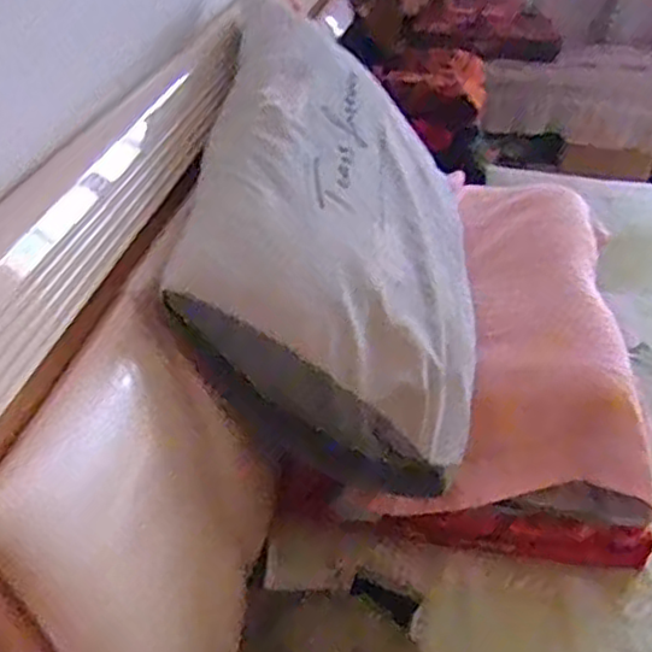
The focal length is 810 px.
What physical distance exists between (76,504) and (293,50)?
59.3 centimetres

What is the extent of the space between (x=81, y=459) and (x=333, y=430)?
24.2 centimetres

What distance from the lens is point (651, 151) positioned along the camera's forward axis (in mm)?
2205

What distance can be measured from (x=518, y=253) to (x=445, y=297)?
294 mm

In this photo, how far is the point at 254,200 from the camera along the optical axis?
30.71 inches

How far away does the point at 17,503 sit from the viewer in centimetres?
67.9

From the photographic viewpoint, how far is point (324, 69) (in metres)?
1.003

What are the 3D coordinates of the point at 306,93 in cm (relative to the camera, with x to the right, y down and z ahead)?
(-2.3, -27.1, 95.0)

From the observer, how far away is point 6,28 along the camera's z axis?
4.573ft

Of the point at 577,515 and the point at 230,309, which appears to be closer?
the point at 230,309

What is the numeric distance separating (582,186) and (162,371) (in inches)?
52.70

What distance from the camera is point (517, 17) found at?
240.2 cm

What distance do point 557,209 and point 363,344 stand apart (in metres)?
0.535

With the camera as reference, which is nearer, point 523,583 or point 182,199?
point 182,199

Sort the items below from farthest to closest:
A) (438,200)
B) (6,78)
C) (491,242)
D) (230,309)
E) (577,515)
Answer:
(6,78), (491,242), (438,200), (577,515), (230,309)

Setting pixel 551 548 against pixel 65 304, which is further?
pixel 551 548

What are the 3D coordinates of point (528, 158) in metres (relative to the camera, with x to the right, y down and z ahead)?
(0.552, -0.457, 2.238)

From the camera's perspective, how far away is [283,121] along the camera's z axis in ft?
2.923

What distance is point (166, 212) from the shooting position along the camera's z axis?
0.767 meters

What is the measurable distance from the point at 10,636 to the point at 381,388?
1.339 feet

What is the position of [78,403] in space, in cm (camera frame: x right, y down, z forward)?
(-22.3, 7.0, 72.3)

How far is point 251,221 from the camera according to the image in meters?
0.767

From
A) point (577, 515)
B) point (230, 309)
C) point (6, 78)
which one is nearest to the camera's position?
point (230, 309)
